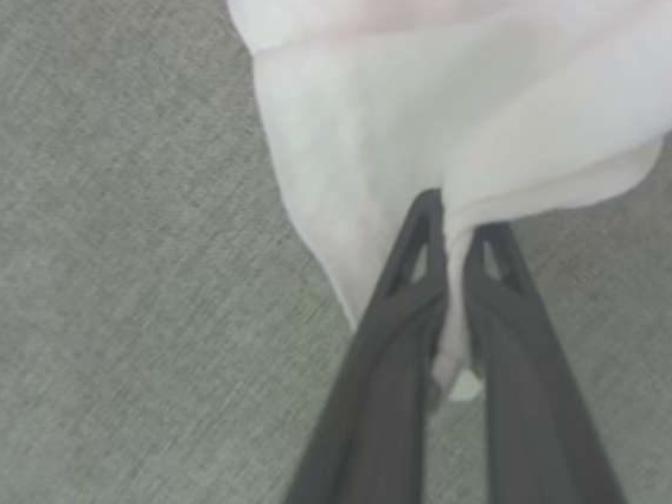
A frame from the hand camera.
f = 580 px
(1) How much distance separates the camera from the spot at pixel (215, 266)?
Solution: approx. 140 mm
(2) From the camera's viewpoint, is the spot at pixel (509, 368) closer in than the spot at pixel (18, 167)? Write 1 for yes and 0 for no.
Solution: 1
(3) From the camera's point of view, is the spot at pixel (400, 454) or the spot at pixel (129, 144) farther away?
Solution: the spot at pixel (129, 144)
